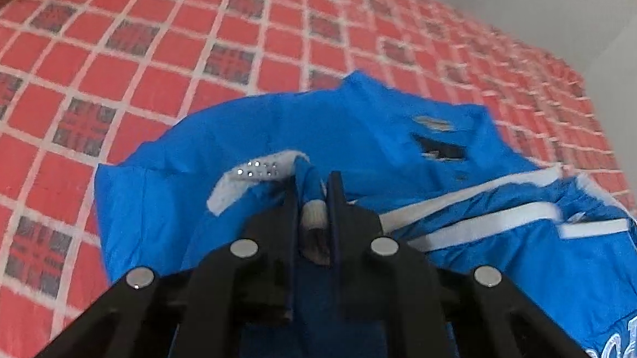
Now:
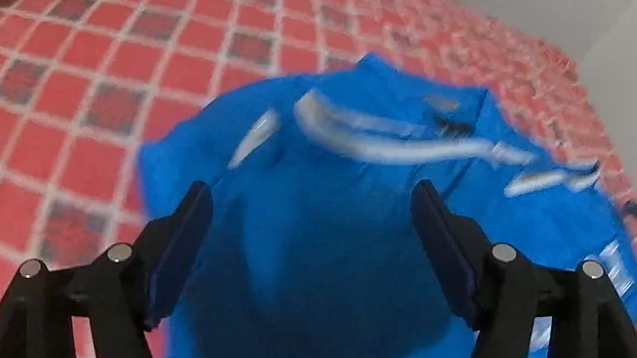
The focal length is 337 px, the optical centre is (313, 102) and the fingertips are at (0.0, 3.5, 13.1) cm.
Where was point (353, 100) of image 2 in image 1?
[333, 120]
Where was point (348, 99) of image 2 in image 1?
[328, 119]
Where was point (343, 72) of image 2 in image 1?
[326, 91]
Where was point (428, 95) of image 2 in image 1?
[419, 115]
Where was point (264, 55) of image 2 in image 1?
[243, 70]
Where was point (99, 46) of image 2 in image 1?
[75, 59]
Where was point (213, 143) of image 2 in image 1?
[171, 167]
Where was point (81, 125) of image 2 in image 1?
[51, 142]
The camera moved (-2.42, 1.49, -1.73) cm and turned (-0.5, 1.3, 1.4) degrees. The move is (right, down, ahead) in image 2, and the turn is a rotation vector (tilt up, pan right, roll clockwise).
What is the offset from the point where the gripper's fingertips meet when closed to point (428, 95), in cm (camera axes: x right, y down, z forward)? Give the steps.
Match in image 1: (419, 115)
Lens distortion: too large to triangulate
Estimated depth: about 34.1 cm
Right of the camera: about 12.2 cm
Down from the camera: about -0.8 cm
From the fingertips = (right, down, depth) - fingertips = (12.2, -0.8, 34.1) - (0.0, 3.5, 13.1) = (12.2, -4.3, 21.0) cm
Is that point where the fingertips would close? no
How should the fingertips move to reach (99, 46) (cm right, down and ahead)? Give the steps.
Match in image 1: (75, 59)
Lens distortion: too large to triangulate
Estimated depth: about 24.3 cm
Right of the camera: about -18.3 cm
Down from the camera: about -4.8 cm
From the fingertips = (right, down, depth) - fingertips = (-18.3, -4.8, 24.3) - (0.0, 3.5, 13.1) = (-18.3, -8.3, 11.2) cm
Is that point where the fingertips would close? no
